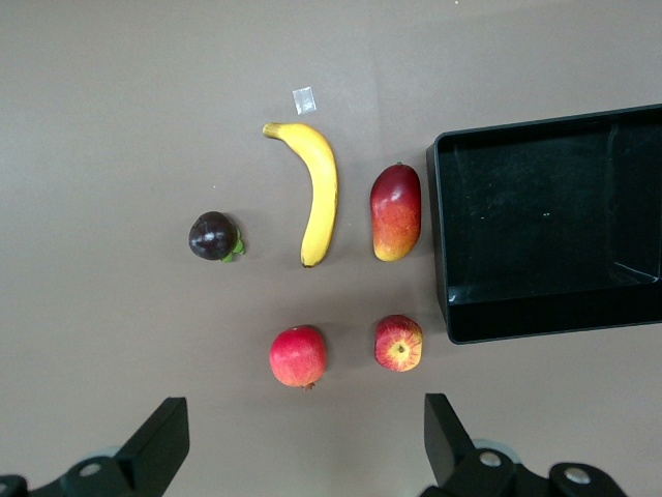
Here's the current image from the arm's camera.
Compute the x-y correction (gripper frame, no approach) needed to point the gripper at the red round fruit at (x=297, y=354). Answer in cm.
It's 3.8cm left and 9.9cm down in the gripper's frame.

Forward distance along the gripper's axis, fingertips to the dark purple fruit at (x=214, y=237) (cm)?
Approx. 34.0cm.

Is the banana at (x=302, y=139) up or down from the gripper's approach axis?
For pointing at the banana at (x=302, y=139), the required vertical shift in the tool frame is up.

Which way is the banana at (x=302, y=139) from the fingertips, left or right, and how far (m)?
About 0.029m left, I think.

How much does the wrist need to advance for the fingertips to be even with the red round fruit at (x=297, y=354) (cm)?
34.6cm forward.

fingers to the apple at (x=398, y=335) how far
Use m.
I'd put it at 0.361m.

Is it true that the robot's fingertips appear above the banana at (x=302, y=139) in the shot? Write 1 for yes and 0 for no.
0.

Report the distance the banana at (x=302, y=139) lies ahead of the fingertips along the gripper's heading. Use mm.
About 344mm along the axis.

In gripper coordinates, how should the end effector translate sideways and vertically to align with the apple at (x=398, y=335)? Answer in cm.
The sideways and vertical offset from the gripper's axis to the apple at (x=398, y=335) is 9.2cm right and 7.4cm down.

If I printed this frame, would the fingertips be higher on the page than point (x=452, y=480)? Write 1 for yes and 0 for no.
1.

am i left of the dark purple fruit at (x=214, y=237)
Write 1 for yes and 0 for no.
0

